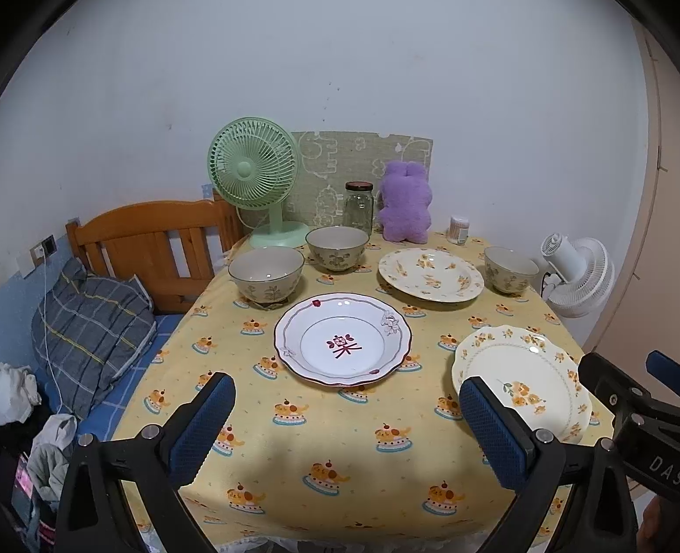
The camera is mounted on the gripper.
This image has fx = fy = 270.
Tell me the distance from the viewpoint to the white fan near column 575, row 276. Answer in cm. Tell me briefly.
About 60.0 centimeters from the camera.

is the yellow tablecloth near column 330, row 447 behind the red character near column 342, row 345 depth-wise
no

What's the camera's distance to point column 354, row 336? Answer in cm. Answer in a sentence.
It's 37.4 centimeters away.

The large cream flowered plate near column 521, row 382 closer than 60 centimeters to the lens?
yes

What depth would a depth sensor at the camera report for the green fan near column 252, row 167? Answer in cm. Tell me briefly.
Roughly 50.1 centimeters from the viewpoint.

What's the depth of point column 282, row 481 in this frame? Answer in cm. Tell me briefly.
Maybe 19.5 centimeters.

